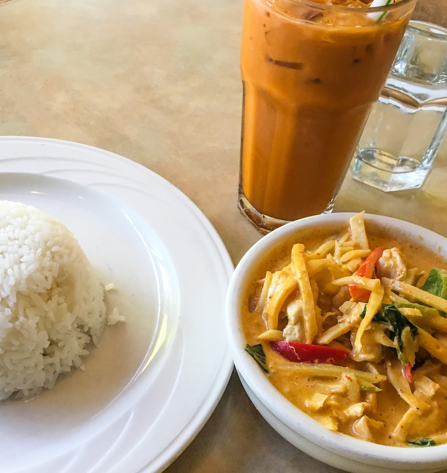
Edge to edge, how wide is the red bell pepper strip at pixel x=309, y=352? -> 0.010 m
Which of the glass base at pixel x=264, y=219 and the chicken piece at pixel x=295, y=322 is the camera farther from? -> The glass base
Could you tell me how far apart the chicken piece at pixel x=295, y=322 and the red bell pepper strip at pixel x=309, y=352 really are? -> 0.019 m
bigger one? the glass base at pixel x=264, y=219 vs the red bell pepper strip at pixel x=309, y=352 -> The glass base
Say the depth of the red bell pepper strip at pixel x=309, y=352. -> 0.389 m
